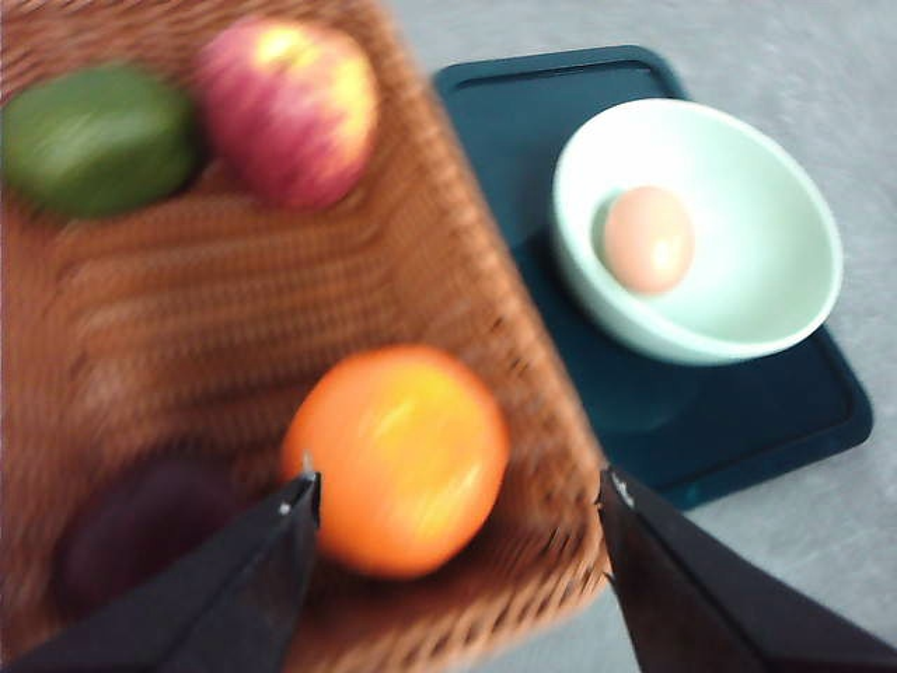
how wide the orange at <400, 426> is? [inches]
I'd put it at 2.8 inches.
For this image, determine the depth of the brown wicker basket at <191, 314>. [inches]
Close to 10.6 inches.
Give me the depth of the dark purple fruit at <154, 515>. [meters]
0.181 meters or so.
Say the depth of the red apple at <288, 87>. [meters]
Somewhere near 0.242 meters.
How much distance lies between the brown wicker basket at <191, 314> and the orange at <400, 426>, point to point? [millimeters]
Around 119 millimeters.
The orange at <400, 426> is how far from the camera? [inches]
I'd estimate 8.2 inches.
